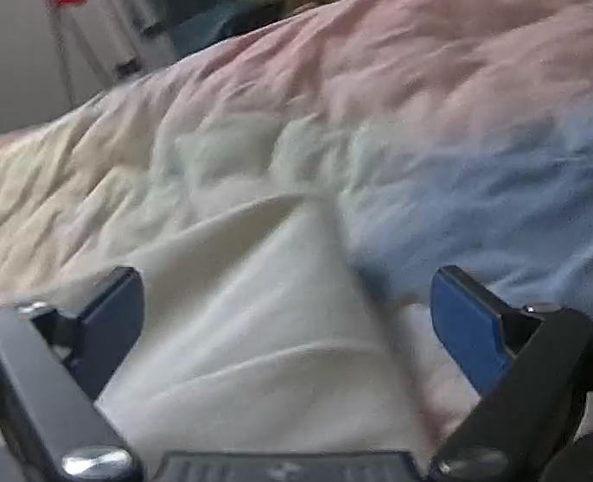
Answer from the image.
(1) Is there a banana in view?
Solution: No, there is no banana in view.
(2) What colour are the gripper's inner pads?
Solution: Dark blue
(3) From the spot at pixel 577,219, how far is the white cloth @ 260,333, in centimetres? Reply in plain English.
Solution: Roughly 17.4 centimetres.
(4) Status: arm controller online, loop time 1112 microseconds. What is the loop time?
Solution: The loop time is 1112 microseconds.
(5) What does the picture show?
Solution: A gripper with two fingers is over a white cloth lying on wrinkled, pastel multicoloured bedding.
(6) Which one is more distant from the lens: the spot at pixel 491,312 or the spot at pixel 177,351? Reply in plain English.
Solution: The spot at pixel 177,351 is the more distant one.
